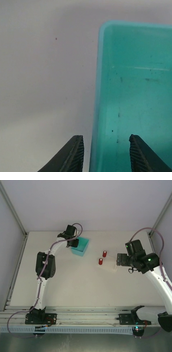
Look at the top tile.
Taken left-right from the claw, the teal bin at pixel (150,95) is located 46 millimetres to the right.
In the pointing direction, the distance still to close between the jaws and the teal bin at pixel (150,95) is 72 millimetres.
